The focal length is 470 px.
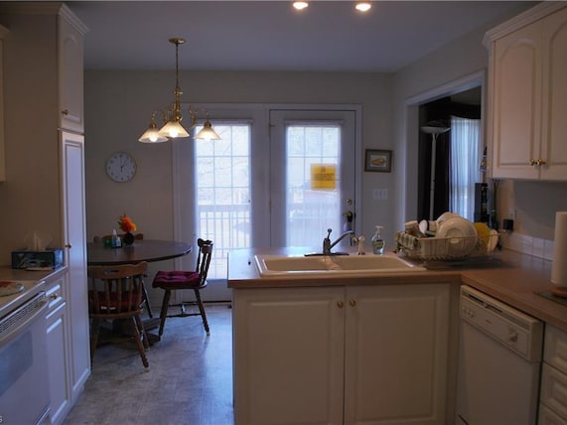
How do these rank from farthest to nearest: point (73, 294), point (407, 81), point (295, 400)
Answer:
point (407, 81)
point (73, 294)
point (295, 400)

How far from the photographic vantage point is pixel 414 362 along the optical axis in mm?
2365

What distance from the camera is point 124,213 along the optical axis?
4728 millimetres

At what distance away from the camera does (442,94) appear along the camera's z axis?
3918mm

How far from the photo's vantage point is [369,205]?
4984 mm

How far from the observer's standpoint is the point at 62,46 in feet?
8.26

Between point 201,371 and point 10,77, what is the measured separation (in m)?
2.16

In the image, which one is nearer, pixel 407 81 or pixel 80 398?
pixel 80 398

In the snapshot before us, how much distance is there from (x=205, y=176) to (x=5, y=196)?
93.3 inches

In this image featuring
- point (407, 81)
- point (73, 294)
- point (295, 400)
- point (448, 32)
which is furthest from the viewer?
point (407, 81)

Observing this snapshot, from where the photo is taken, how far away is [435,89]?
3.94 metres

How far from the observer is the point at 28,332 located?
76.2 inches

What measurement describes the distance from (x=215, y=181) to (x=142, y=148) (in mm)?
797

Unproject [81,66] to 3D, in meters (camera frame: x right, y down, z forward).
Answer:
(-1.23, -0.89, 2.86)

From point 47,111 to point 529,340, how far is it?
252 cm

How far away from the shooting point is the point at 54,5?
2.43 metres

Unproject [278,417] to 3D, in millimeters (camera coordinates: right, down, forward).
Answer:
(-24, 997, 2297)

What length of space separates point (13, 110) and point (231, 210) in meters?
2.56

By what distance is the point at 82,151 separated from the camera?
2943 mm

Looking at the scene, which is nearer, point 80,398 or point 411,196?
point 80,398

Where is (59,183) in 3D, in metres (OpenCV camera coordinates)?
(-1.22, -0.16, 2.55)

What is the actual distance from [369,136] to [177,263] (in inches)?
94.0

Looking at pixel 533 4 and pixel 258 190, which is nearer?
pixel 533 4
